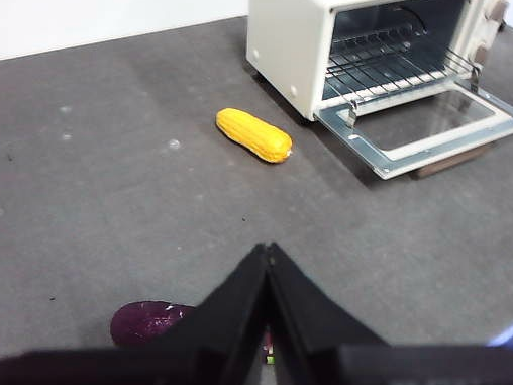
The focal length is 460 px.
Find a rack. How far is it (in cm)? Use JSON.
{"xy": [378, 64], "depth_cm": 81.6}
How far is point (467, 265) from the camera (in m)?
0.52
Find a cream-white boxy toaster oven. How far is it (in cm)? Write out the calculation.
Pixel: (372, 38)
Edges: (258, 70), (488, 50)
Size in pixels = √((488 − 258)² + (70 − 50)²) = 231 px
Real size ≈ 37.9 cm
Distance from the camera = focal length × real size / size in pixels = 460 × 37.9 / 231 = 75.5 cm
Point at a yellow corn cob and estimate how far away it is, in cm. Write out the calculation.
Pixel: (260, 136)
Edges: (246, 146), (261, 120)
Size in pixels = √((261 − 246)² + (146 − 120)²) = 30 px
Real size ≈ 4.2 cm
Distance from the camera = focal length × real size / size in pixels = 460 × 4.2 / 30 = 64.4 cm
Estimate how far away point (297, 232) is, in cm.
54.2
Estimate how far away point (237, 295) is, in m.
0.10
